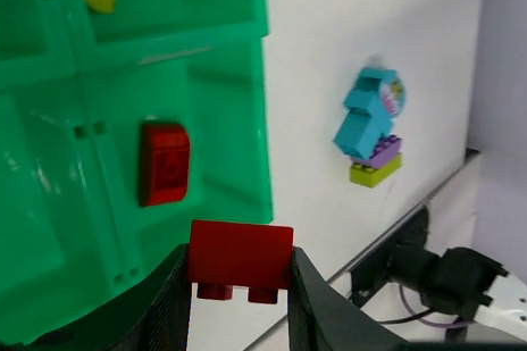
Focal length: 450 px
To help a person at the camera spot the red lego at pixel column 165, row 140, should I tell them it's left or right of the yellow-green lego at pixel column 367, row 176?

left

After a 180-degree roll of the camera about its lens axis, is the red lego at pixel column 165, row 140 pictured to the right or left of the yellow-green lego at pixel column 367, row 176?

right

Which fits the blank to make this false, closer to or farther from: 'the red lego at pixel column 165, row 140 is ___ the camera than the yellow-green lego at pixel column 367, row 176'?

farther from

